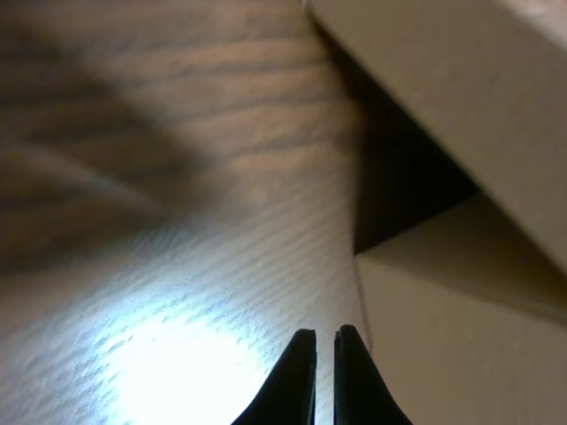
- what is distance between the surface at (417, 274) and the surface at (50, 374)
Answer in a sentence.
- A string stretched from the surface at (417, 274) to the surface at (50, 374) would measure 0.116 meters.
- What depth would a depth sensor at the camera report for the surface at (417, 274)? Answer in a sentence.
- Along the camera's viewing axis, the surface at (417, 274) is 0.133 meters out.
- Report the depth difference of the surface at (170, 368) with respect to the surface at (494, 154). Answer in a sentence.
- The camera's distance to the surface at (170, 368) is greater than its distance to the surface at (494, 154) by 0.034 meters.
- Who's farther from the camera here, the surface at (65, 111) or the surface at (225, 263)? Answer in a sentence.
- Between the surface at (65, 111) and the surface at (225, 263), the object deeper in the scene is the surface at (225, 263).
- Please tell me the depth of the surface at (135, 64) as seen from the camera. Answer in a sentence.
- In this image, the depth of the surface at (135, 64) is roughly 0.112 meters.
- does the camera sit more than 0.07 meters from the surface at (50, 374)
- Yes
